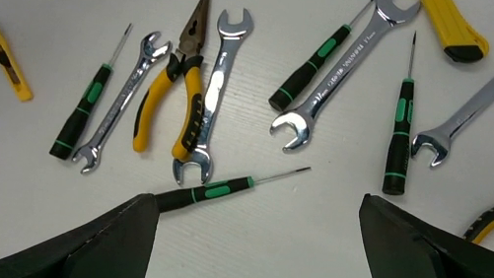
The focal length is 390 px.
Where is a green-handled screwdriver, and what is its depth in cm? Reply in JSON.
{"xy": [83, 109], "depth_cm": 35.4}
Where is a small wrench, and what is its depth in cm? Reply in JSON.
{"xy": [121, 102], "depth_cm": 35.9}
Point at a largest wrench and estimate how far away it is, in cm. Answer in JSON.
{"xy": [342, 72], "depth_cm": 33.4}
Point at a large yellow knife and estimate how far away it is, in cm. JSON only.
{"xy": [442, 1], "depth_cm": 32.9}
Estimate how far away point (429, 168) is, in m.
0.307
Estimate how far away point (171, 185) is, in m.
0.335
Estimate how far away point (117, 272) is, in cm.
11.0
